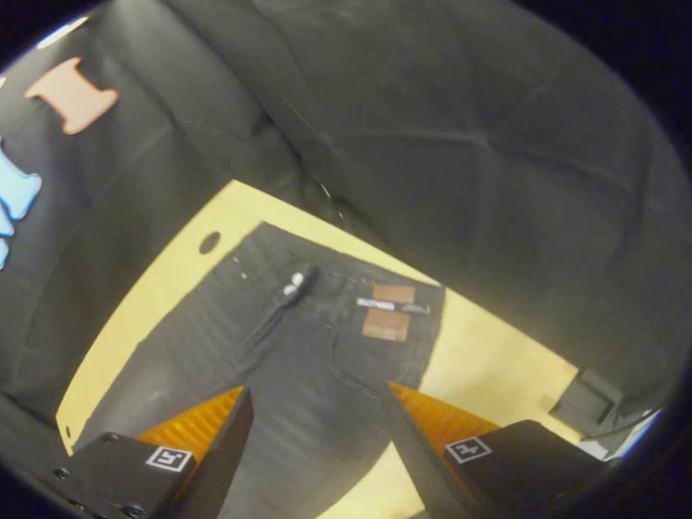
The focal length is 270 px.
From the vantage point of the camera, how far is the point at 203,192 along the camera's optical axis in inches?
24.58

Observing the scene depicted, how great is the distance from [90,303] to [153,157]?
0.48 meters

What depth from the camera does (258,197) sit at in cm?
49.3

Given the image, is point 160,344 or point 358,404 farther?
point 160,344

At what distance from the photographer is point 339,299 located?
0.930ft

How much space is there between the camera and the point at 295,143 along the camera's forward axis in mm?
631

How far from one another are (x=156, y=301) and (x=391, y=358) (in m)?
0.43

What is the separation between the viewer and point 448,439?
0.07 metres

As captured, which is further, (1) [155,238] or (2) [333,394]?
(1) [155,238]

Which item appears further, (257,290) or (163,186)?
(163,186)

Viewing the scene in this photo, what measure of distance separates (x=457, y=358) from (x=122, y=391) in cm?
52.3

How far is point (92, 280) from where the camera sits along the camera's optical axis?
455 mm

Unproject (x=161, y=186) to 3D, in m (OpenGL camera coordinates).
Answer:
(-0.454, 0.221, -0.530)

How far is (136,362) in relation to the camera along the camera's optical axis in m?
0.32

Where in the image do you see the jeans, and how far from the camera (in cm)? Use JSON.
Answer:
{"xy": [285, 361], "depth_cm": 25.9}

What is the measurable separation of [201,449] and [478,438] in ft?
0.33

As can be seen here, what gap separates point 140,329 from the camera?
374 mm

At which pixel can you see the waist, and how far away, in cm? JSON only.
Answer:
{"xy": [359, 299], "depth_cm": 28.0}

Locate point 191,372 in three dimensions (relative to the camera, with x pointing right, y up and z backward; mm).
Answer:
(-201, -170, -278)
